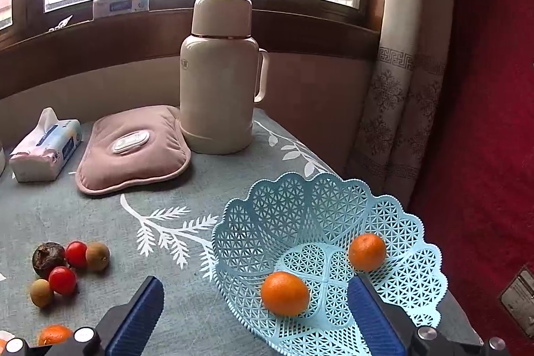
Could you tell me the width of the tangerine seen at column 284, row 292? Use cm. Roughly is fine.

4

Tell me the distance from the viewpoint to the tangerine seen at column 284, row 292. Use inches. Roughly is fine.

8

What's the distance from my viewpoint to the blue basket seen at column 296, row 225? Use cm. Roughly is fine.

30

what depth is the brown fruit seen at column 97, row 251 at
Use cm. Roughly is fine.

24

